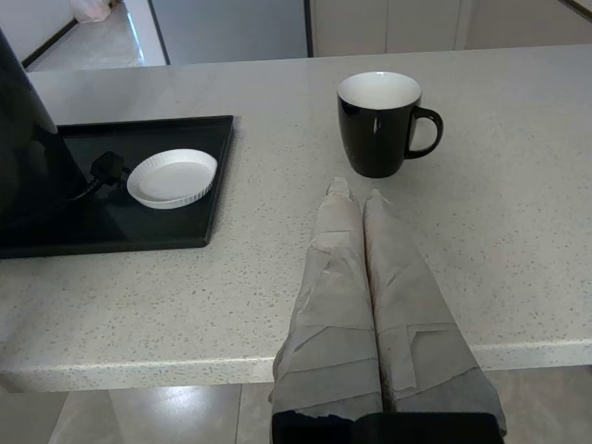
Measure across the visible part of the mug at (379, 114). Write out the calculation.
Real span ~ 11.1 cm
Endpoints: (355, 74), (406, 159)
Apparent span = sqrt((406 - 355)**2 + (159 - 74)**2) = 99 px
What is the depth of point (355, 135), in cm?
44.8
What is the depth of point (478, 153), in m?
0.506
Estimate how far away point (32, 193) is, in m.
0.433
